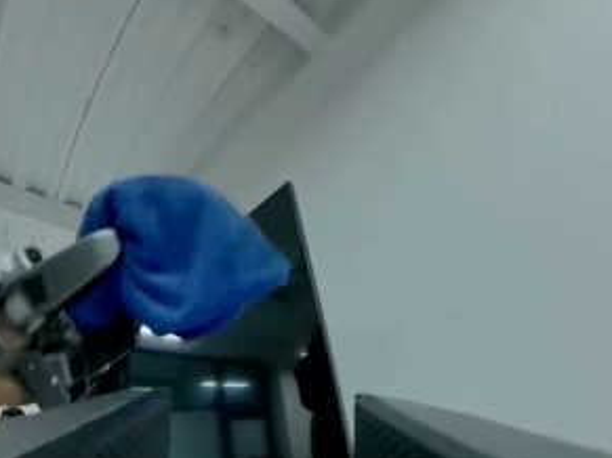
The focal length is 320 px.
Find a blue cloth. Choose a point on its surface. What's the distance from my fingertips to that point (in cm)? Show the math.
Where the fingertips would meet: at (243, 395), depth: about 10.7 cm
Blue cloth: at (198, 261), depth: about 22.0 cm
Ahead = object depth - fingertip depth = 22.0 - 10.7 = 11.3 cm
Right of the fingertips: about -3.8 cm
Down from the fingertips: about -4.2 cm
Distance = sqrt(ahead^2 + right^2 + down^2) = sqrt(11.3^2 + (-3.8)^2 + (-4.2)^2) = 12.6 cm
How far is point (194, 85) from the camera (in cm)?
141.8
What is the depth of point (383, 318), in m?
0.696
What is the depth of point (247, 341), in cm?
34.1
